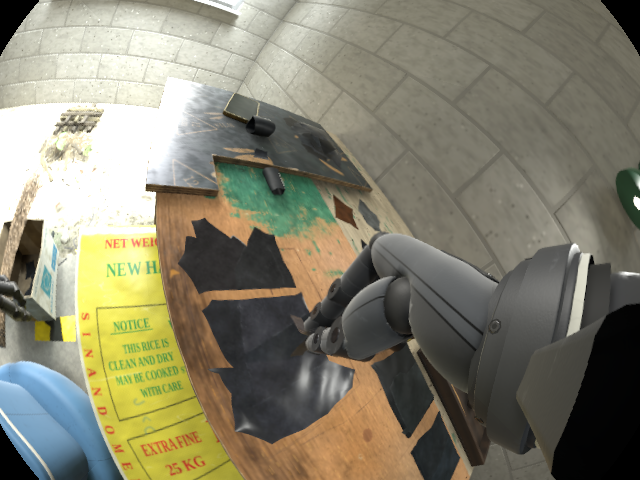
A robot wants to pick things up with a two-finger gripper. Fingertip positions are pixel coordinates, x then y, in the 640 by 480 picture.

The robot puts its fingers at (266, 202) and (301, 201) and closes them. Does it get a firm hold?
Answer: No

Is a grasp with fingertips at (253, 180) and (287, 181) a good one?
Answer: Yes

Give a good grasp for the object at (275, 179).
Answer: [[254, 182], [287, 182]]

